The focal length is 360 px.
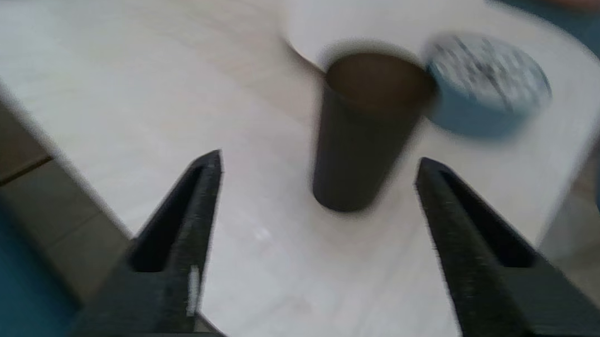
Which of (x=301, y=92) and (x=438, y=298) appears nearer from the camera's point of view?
(x=438, y=298)

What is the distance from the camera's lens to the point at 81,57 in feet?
1.457

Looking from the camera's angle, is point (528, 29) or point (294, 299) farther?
point (528, 29)

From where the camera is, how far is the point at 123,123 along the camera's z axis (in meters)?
0.372

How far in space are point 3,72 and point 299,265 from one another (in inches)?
16.20

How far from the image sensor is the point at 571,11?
1.043 meters

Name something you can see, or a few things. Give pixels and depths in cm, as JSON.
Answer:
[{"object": "cup", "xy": [364, 133], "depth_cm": 24.4}]

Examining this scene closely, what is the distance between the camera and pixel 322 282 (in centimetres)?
27.9

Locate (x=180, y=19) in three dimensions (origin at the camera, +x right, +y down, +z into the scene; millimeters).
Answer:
(-175, -219, 532)

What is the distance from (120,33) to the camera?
49.0 centimetres

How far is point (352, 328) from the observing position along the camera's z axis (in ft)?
0.846

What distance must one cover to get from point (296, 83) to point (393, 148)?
224 mm

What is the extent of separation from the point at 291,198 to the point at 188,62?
0.245 meters

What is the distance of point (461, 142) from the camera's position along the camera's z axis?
39.9cm

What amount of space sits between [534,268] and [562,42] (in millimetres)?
648

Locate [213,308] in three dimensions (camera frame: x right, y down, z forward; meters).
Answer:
(-0.062, 0.100, 0.255)

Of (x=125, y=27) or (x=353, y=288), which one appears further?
(x=125, y=27)

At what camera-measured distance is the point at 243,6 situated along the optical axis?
57.7 centimetres
